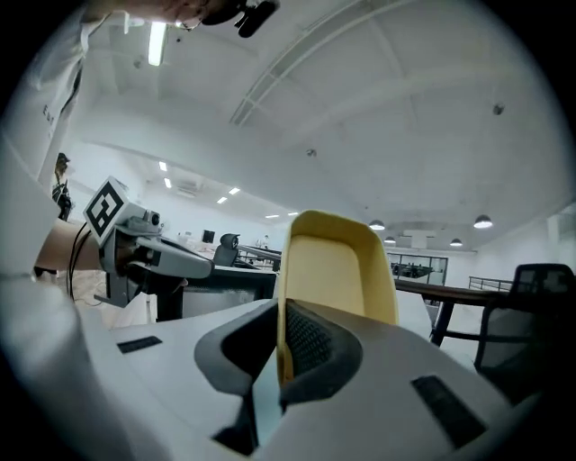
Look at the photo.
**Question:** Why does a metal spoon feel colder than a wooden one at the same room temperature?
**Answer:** Metal conducts heat away from your hand faster than wood does.

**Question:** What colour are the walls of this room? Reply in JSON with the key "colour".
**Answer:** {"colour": "white"}

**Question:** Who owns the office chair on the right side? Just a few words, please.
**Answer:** Can't tell from the photo.

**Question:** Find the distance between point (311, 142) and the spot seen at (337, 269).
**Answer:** 2.9 metres

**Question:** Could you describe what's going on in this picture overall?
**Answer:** A gripper is holding up a yellow, open container in a bright, spacious office-like room. Another device with a black-and-white square marker is visible on the left next to someone's arm, and there are desks and chairs in the background. Ceiling lights hang above.

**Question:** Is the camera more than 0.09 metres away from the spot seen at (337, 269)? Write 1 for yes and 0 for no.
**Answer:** 1

